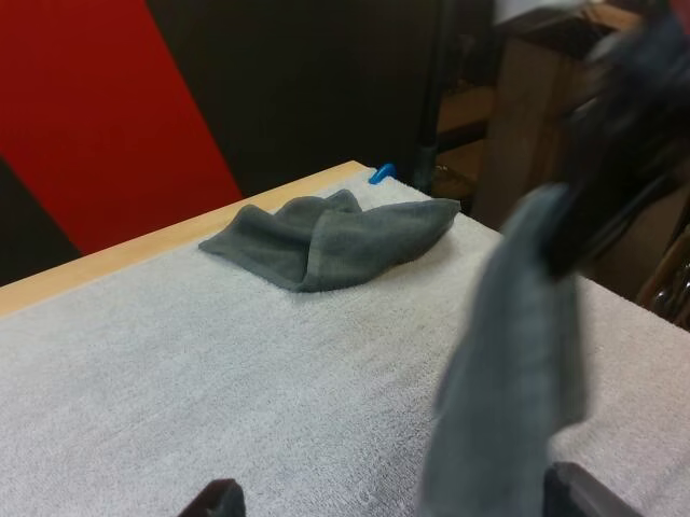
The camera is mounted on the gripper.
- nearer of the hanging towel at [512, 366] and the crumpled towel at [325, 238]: The hanging towel.
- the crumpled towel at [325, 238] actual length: 10.0 in.
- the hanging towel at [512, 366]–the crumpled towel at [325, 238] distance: 15.8 in.
